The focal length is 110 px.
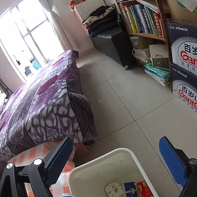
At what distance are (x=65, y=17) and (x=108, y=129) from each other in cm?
227.5

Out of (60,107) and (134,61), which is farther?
(134,61)

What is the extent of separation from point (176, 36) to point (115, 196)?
77.9cm

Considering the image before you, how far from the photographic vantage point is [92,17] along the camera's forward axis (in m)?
1.334

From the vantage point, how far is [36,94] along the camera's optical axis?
70.3cm

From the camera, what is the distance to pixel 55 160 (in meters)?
0.076

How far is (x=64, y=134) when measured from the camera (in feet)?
1.562

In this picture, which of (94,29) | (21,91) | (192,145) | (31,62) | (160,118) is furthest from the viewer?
(31,62)

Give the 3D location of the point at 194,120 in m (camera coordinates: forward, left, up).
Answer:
(0.453, -0.524, -0.114)

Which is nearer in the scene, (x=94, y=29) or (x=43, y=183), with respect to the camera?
(x=43, y=183)

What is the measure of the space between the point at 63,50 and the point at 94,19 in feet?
3.835

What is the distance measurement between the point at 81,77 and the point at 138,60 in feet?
2.584

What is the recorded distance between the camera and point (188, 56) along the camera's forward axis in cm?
37.4

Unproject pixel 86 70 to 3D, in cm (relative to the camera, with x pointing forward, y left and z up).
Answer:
(160.4, 17.3, 39.7)

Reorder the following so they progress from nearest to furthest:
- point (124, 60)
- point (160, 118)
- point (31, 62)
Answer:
point (160, 118) < point (124, 60) < point (31, 62)

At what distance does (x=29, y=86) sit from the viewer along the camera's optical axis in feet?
3.677

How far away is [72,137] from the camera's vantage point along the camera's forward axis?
18.45 inches

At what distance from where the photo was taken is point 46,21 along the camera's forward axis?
184.3 cm

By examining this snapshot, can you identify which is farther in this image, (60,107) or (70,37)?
(70,37)

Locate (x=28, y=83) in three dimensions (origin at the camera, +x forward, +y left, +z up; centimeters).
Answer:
(136.1, 98.2, 22.5)

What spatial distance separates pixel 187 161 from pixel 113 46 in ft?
3.412

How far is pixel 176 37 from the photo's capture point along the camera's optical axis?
381mm

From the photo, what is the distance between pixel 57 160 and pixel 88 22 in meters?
1.662
